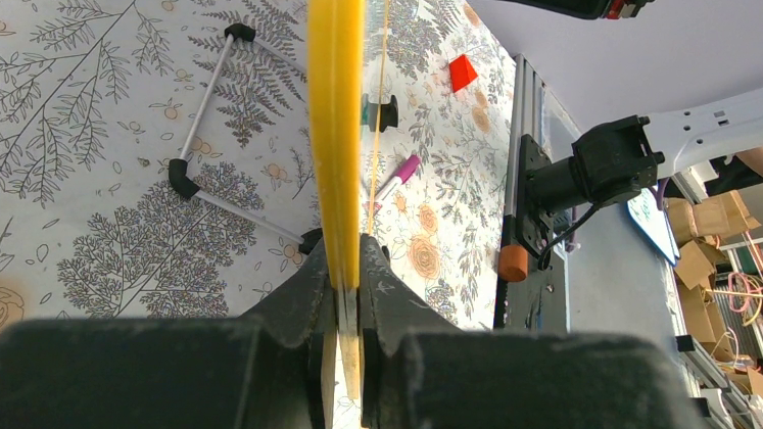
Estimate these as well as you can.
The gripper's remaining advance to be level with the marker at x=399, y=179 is 19 centimetres.
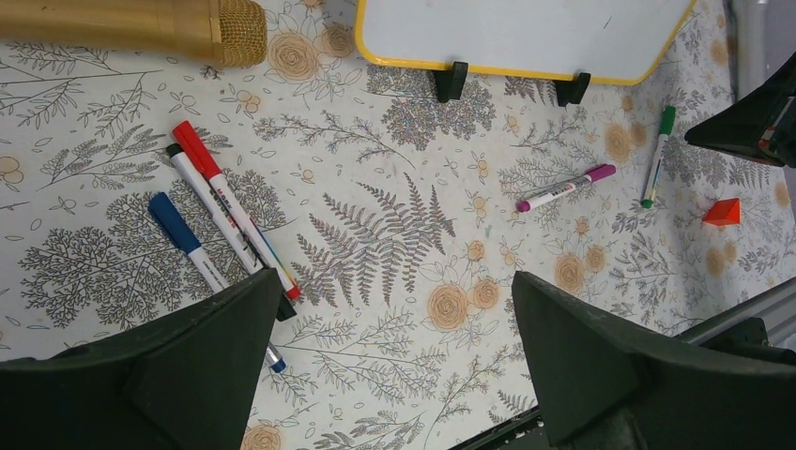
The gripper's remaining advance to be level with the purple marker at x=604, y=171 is 24 centimetres.
